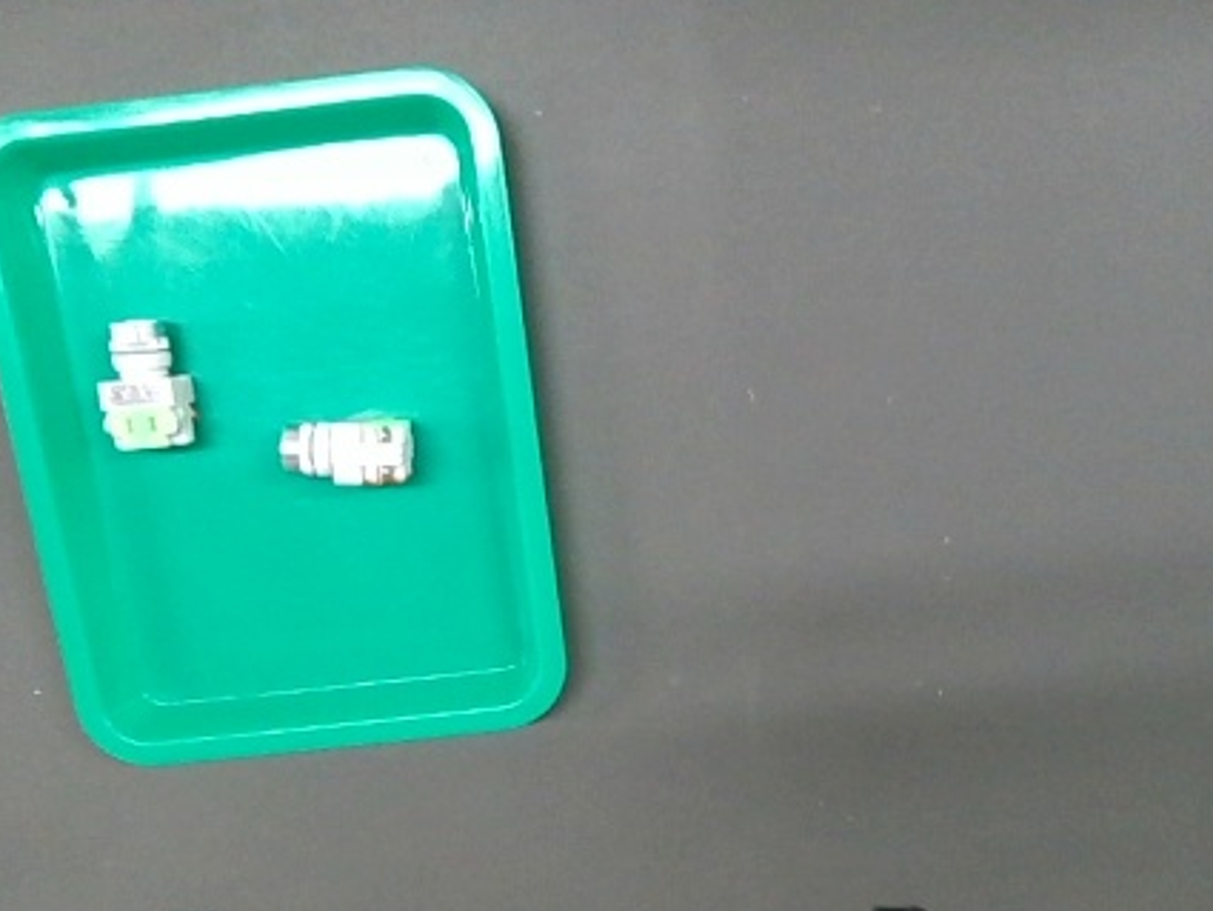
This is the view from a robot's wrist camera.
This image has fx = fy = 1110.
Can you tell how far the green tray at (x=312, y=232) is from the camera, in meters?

About 0.56 m.

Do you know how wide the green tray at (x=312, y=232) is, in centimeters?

The green tray at (x=312, y=232): about 26 cm.

